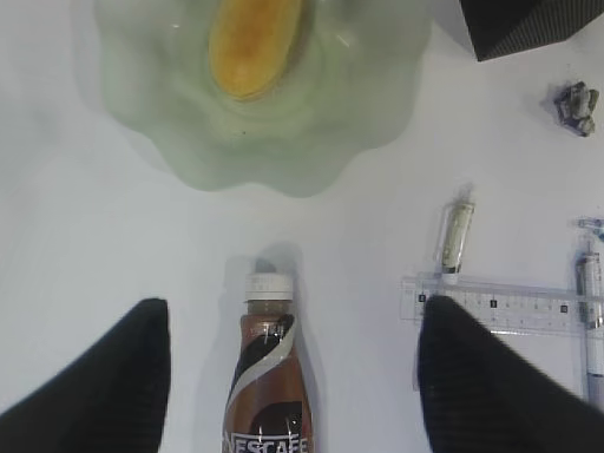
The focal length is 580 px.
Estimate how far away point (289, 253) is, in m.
0.416
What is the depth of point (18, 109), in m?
0.424
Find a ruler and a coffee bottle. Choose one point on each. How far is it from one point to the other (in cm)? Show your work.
Ruler: at (514, 310), depth ≈ 41.3 cm
Coffee bottle: at (268, 450), depth ≈ 34.2 cm
Gap in the image plane ≈ 18.5 cm
Depth gap = 41.3 - 34.2 = 7.1 cm
Distance = sqrt(gap in the image plane^2 + depth gap^2) = sqrt(18.5^2 + 7.1^2) = 19.8 cm
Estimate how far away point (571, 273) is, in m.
0.422
